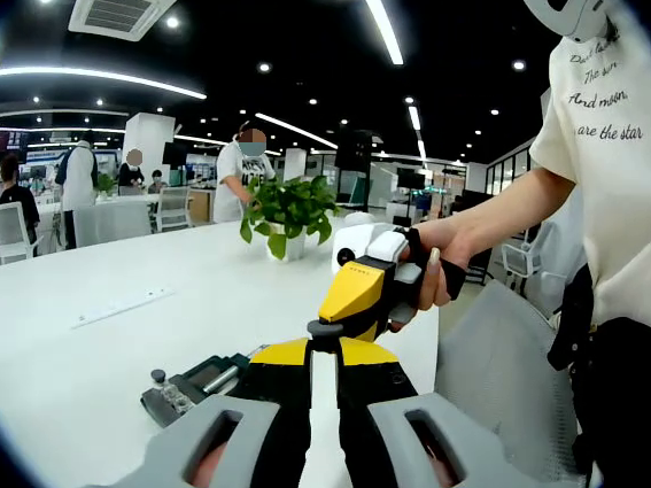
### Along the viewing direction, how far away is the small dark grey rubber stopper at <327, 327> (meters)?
0.12 metres.

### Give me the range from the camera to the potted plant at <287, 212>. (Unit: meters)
0.74 metres.

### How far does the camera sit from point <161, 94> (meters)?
3.10 metres.

